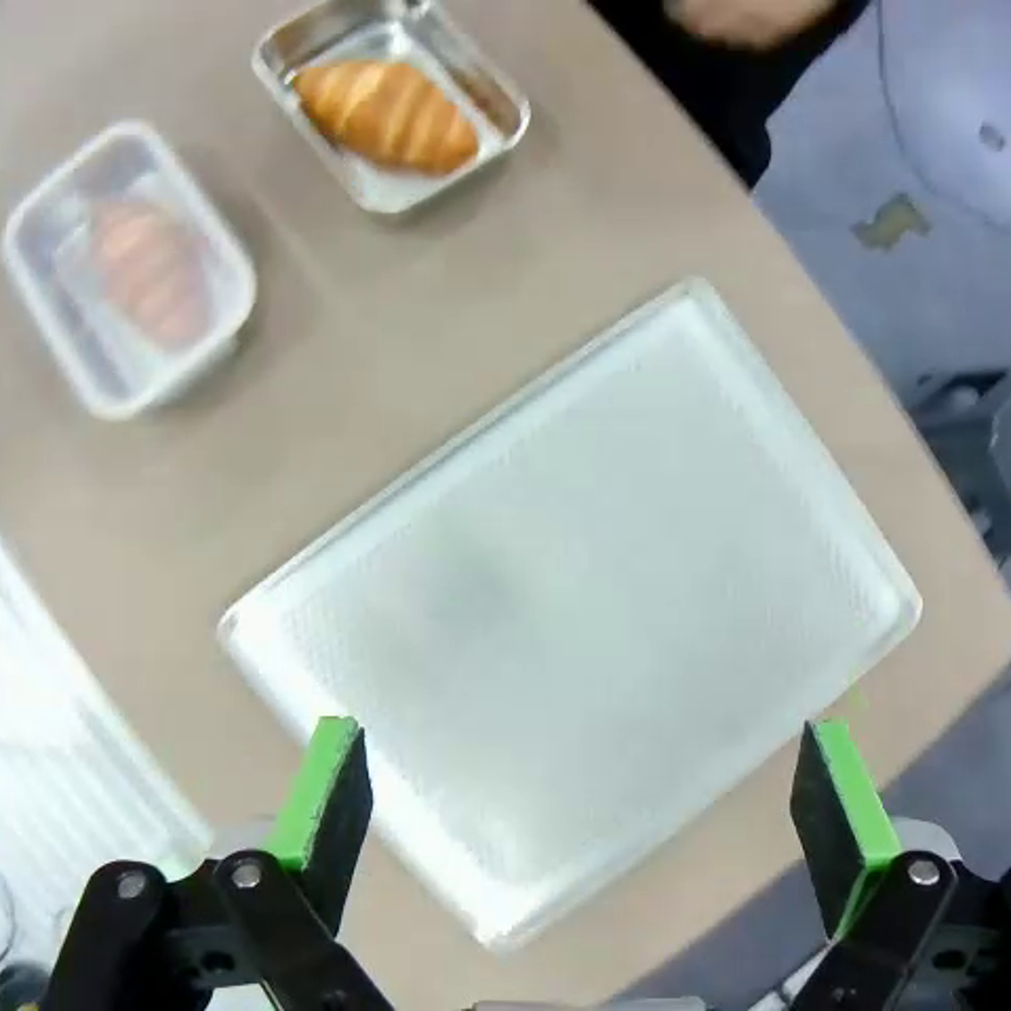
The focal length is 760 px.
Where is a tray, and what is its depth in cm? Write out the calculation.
Position in the image: (609, 599)
Opposite edges: (451, 444), (713, 800)
Size in the image = √((713 - 451)² + (800 - 444)²) = 442 px
True size ≈ 30.7 cm
Depth = focal length × true size / size in the image = 760 × 30.7 / 442 = 52.8 cm
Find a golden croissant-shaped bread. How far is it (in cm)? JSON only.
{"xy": [371, 106], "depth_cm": 43.7}
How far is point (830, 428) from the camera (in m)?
0.535
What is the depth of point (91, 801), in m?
0.468
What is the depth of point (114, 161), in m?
0.416
